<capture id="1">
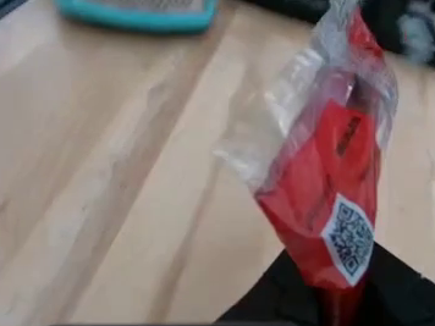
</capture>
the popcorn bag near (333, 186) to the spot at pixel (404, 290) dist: 0.022 m.
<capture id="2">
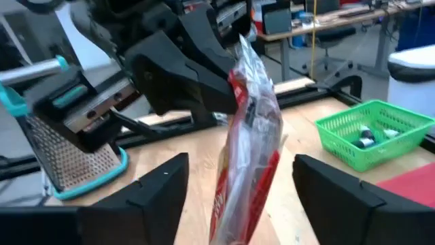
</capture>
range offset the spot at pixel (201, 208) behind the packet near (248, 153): 0.277 m.
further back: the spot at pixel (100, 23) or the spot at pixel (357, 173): The spot at pixel (357, 173).
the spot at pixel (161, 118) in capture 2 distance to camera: 0.669 m.
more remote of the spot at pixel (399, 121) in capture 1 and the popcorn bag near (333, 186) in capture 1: The spot at pixel (399, 121) in capture 1.
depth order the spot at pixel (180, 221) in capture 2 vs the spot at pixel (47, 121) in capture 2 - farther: The spot at pixel (180, 221) in capture 2.
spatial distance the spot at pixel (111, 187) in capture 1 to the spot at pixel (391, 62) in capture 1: 0.368 m.
